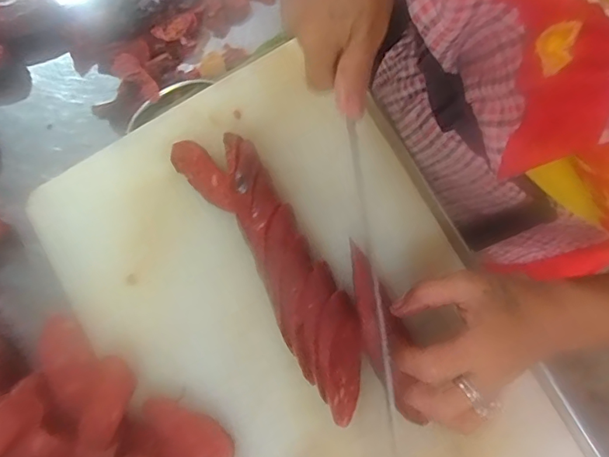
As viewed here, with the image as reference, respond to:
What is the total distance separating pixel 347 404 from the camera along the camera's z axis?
35.3 centimetres

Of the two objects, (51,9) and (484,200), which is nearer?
(484,200)

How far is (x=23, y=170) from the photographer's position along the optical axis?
0.443 m

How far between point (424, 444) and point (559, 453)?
100 millimetres

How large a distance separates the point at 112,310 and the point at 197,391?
96 mm

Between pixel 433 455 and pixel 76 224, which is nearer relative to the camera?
pixel 433 455

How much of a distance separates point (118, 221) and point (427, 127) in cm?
26.3

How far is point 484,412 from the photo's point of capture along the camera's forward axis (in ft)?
0.976

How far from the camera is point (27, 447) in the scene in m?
0.362

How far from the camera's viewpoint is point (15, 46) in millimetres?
441

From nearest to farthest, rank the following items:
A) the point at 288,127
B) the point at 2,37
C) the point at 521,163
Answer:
the point at 521,163
the point at 288,127
the point at 2,37

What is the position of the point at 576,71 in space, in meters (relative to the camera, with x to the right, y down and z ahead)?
(0.114, -0.066, 0.192)

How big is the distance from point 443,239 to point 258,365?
18.1 centimetres

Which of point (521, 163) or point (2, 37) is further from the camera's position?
point (2, 37)

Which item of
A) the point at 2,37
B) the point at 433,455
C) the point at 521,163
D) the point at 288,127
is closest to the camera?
the point at 521,163

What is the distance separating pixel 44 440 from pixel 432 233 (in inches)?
13.47

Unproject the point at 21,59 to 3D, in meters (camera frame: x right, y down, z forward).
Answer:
(-0.262, -0.157, 0.444)

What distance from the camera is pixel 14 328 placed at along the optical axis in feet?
1.395

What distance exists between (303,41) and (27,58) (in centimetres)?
30.0

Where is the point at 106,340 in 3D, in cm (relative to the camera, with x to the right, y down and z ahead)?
(-16.0, 9.1, 38.6)

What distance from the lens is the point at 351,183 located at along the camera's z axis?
399 mm

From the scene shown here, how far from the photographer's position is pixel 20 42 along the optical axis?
442mm

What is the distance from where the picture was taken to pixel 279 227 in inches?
13.77
